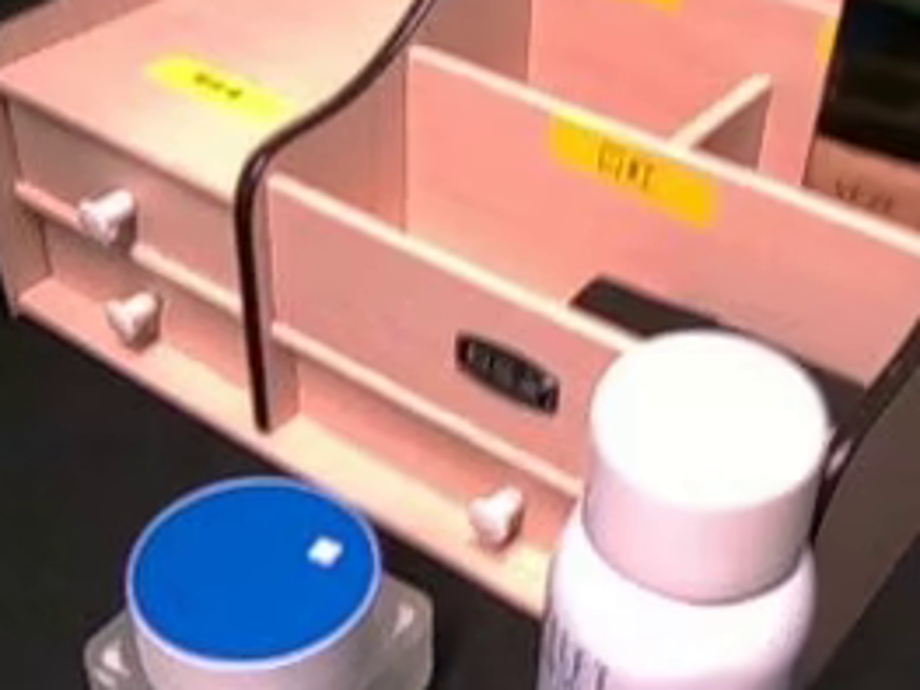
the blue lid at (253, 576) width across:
54 mm
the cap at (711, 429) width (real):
33 mm
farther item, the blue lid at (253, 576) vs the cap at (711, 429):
the blue lid
